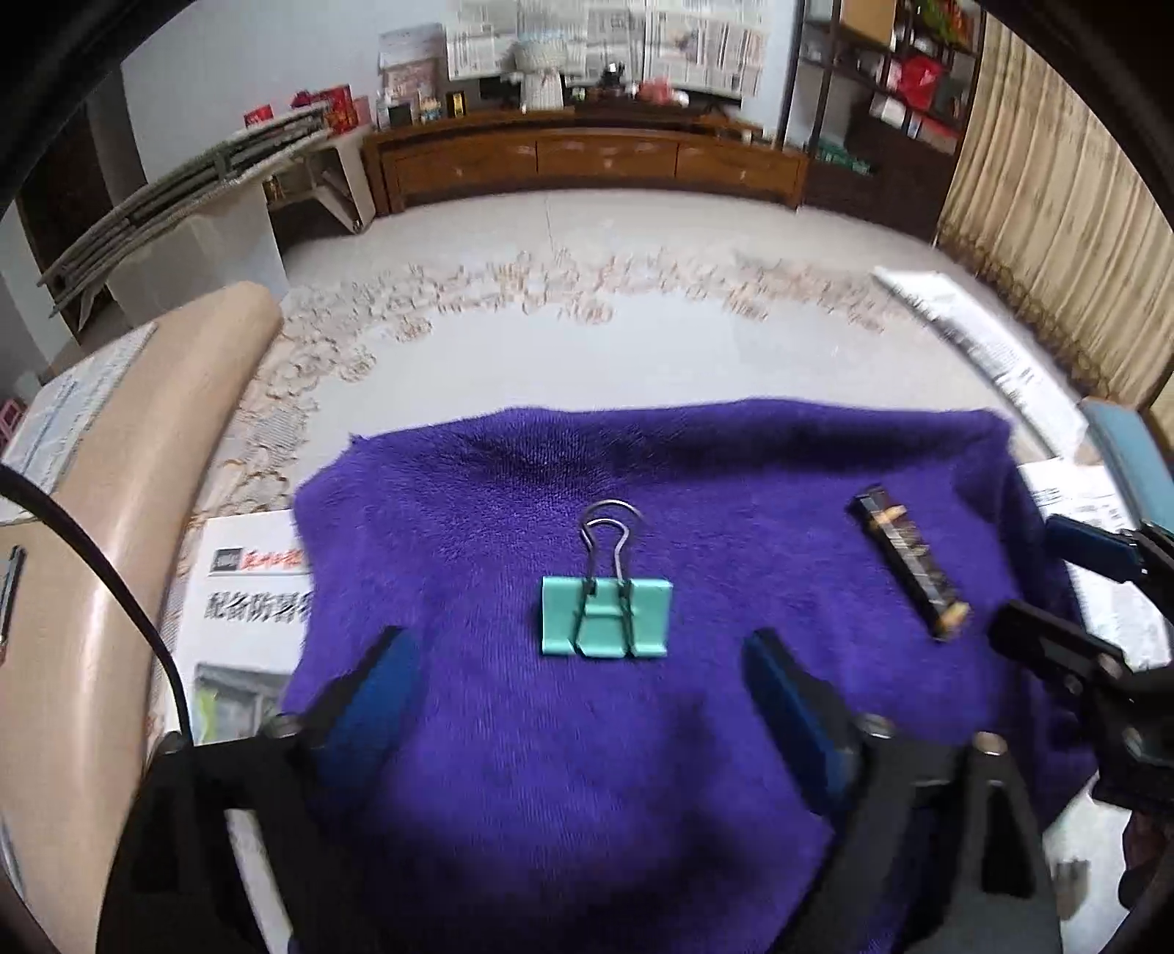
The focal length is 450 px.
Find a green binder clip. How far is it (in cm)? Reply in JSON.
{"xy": [593, 617], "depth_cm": 14.3}
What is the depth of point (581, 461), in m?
0.170
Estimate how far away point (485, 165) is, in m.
1.350
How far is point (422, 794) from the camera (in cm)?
11.5
